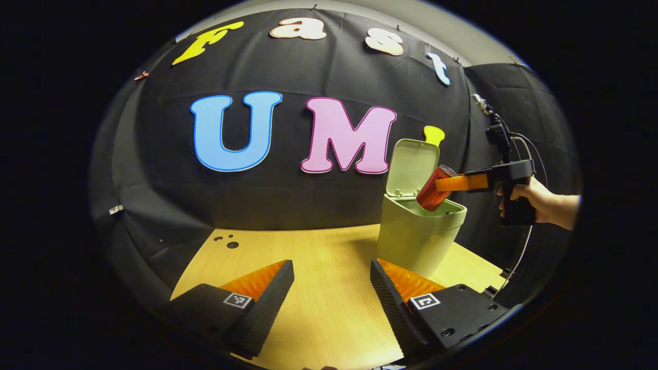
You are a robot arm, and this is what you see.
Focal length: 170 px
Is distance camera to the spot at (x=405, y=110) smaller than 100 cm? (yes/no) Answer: yes
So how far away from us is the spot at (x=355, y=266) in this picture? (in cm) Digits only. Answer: 50.1
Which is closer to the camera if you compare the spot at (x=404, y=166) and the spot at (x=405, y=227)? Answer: spot at (x=405, y=227)
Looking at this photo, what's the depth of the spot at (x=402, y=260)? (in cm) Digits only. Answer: 37.6
